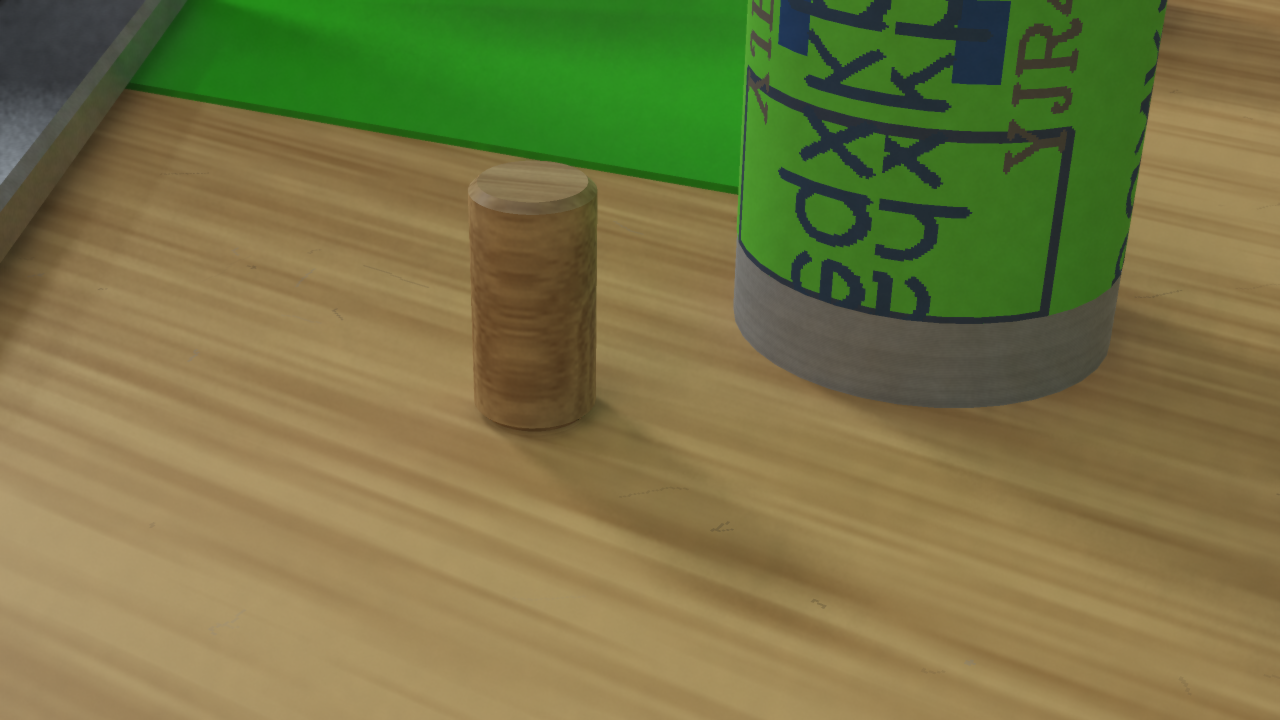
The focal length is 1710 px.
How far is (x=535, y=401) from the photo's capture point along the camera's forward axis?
259 mm

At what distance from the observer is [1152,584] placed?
23.0 cm

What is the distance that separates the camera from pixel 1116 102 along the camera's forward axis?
0.256m

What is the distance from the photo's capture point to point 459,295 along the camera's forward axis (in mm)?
305

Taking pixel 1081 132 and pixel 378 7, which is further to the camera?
pixel 378 7

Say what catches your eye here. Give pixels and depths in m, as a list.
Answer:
- cylinder (533,294): 0.250 m

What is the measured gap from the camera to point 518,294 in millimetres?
251

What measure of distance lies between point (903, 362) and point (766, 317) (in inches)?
1.02

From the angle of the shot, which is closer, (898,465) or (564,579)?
(564,579)

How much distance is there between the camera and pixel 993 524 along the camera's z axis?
0.795 feet

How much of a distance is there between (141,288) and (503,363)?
0.277 ft

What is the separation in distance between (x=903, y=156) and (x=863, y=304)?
0.084 ft

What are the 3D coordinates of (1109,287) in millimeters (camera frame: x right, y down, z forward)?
(76, -12, 277)

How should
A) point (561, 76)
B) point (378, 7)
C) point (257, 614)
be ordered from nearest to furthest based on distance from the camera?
point (257, 614), point (561, 76), point (378, 7)

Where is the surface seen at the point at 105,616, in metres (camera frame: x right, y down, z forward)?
(-0.069, 0.033, 0.219)

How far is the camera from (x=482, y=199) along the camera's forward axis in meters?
0.248

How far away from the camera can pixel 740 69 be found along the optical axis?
0.414 metres

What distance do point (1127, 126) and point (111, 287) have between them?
17.6 cm
